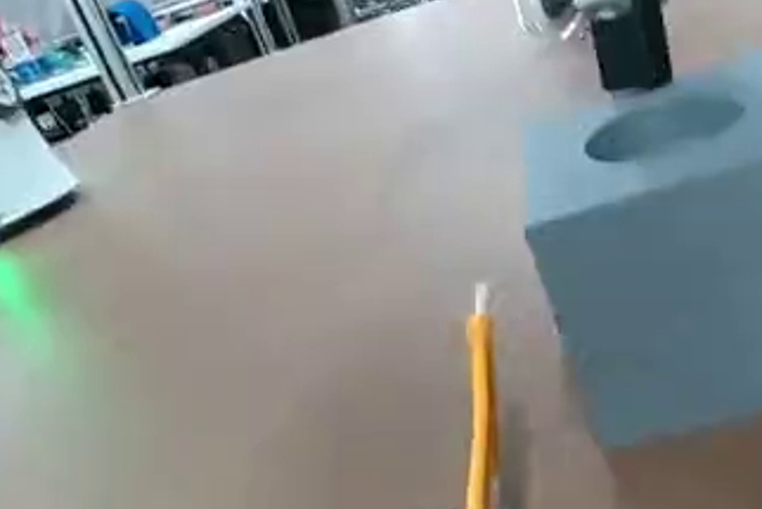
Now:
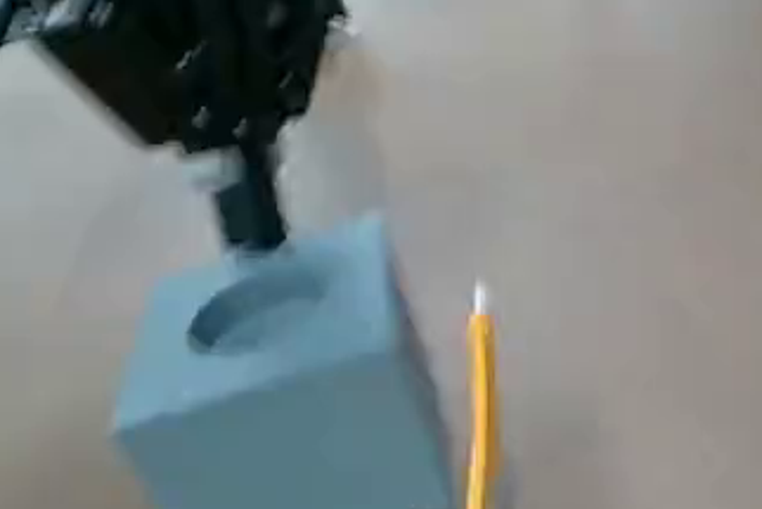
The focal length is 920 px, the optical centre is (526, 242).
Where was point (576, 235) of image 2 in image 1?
out of view
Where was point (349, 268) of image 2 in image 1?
[758, 86]
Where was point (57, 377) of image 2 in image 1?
[385, 277]
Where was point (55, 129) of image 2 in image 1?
[343, 99]
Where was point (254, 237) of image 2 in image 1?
[636, 78]
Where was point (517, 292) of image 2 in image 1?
out of view
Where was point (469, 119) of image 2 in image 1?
out of view
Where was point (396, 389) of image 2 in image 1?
out of view
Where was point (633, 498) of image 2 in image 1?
out of view
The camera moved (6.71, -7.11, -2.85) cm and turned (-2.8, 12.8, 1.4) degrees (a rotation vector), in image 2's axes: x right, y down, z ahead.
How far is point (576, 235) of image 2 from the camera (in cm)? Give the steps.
Same point in image 1: out of view, so can't triangulate
Depth: about 46.8 cm
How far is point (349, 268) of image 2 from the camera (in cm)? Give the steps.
Same point in image 1: (758, 86)
Lens distortion: small
Without the rotation = (758, 86) rotated by (2.8, -12.8, -1.4) degrees = (545, 41)
Shift in y = 41 - 268 = -227 px
Pixels from centre = 41 - 242 = -201 px
Depth = (focal length * move down - pixels from centre * move ahead) / shift = (920 * (-7.11) - (-201) * (-2.85)) / (-227) = (-6541.2 - 572.85) / (-227) = -7114.05 / (-227) = 31.3 cm
